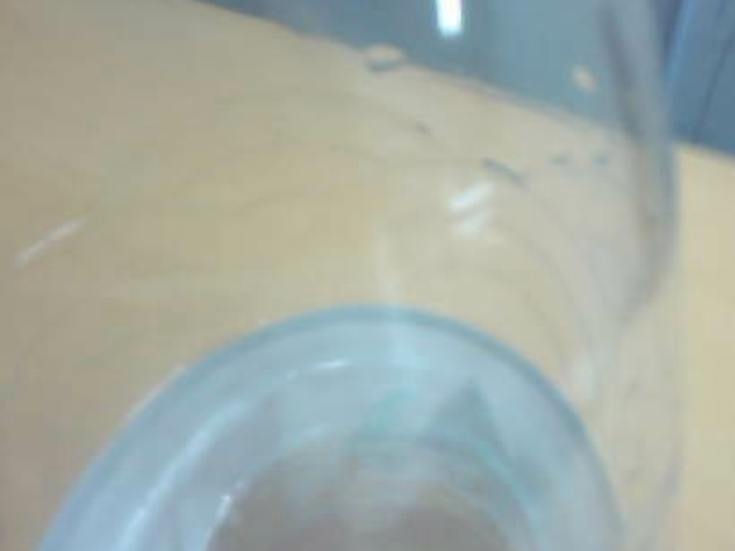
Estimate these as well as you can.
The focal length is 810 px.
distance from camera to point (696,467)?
31.1 cm
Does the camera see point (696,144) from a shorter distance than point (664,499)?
no
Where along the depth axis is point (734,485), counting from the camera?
30.4 cm
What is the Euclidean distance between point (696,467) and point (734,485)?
1.5 cm
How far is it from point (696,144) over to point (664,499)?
163.0 cm
